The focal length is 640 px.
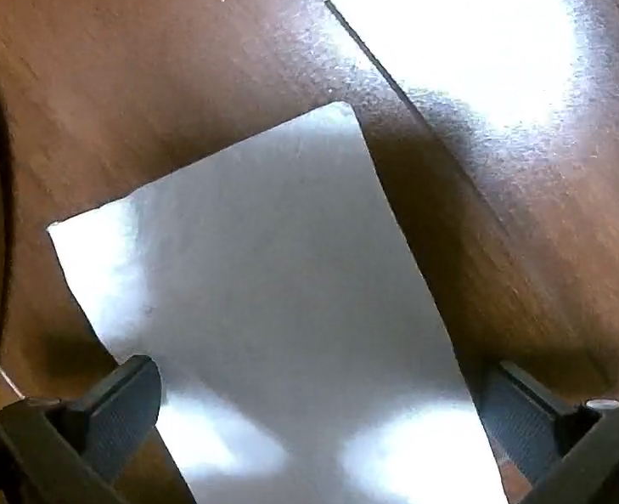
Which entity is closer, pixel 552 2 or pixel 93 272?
pixel 552 2

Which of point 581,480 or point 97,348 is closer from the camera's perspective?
point 581,480

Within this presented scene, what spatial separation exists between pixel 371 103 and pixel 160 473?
0.124 m

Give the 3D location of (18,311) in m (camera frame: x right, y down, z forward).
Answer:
(-0.085, 0.018, 0.173)

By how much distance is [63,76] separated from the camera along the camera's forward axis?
15.2 centimetres

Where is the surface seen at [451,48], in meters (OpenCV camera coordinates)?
(0.032, -0.046, 0.138)

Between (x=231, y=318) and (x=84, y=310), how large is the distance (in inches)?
1.69

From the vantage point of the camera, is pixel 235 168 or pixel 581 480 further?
pixel 235 168

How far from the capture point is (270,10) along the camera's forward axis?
141 millimetres

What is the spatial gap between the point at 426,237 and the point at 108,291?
0.085m

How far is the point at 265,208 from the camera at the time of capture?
0.508ft

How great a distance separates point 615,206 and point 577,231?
0.011 metres

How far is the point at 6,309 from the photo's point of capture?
0.173m

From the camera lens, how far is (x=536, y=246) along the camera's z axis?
5.86 inches

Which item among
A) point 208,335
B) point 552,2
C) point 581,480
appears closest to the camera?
point 581,480

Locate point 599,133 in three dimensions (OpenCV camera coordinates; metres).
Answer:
(0.069, -0.028, 0.139)

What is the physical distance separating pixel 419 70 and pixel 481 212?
1.44 inches

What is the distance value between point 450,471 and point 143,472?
9.2 centimetres

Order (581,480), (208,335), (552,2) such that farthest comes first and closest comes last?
(208,335) → (552,2) → (581,480)

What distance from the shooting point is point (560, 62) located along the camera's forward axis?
13.6 centimetres

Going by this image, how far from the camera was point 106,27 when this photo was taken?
0.147 m

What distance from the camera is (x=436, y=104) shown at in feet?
0.468

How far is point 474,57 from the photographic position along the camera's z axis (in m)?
0.138
